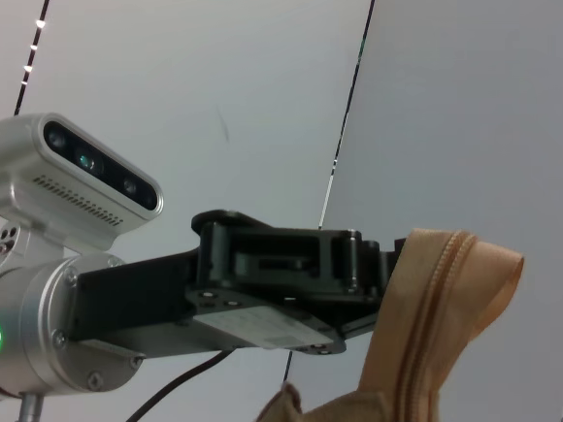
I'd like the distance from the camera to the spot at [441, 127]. about 74.8 cm
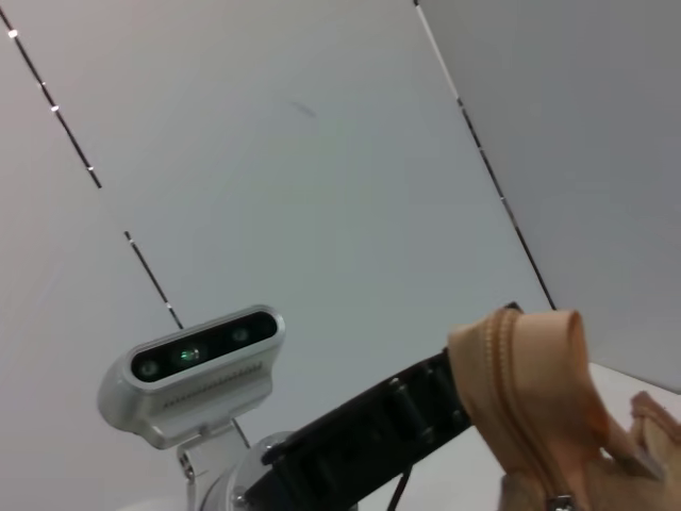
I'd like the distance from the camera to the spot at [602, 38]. about 56.7 cm
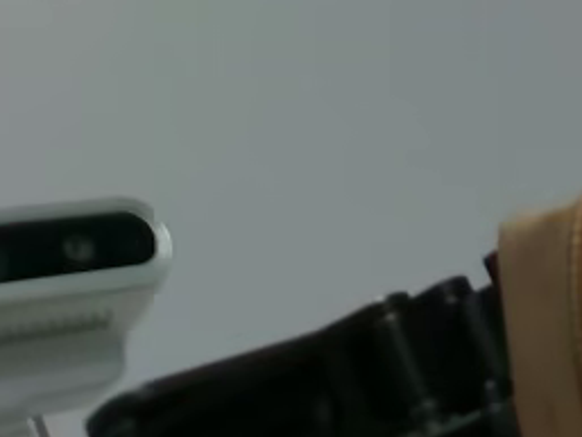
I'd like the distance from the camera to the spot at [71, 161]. about 73.7 cm
